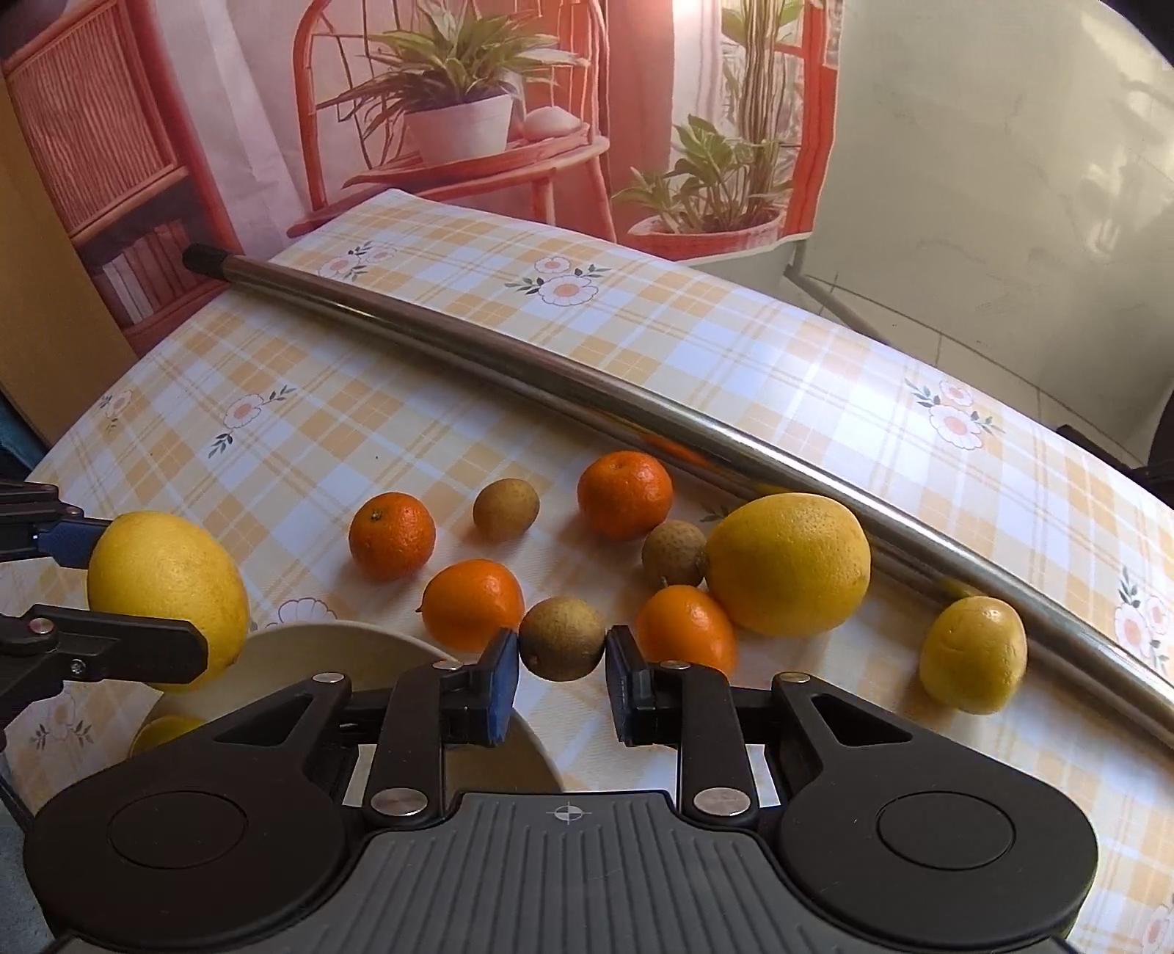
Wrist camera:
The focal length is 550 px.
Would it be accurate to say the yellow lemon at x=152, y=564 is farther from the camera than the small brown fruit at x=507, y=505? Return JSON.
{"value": "no"}
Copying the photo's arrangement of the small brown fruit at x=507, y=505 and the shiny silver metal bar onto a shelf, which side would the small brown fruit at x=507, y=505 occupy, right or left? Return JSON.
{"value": "left"}
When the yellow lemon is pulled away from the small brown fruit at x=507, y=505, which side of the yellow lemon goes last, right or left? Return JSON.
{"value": "right"}
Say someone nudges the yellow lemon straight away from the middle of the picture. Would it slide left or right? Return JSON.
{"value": "left"}
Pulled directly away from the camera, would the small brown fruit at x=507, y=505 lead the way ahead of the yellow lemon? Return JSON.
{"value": "yes"}
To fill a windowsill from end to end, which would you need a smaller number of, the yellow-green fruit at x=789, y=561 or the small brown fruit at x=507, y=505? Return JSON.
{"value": "the yellow-green fruit"}
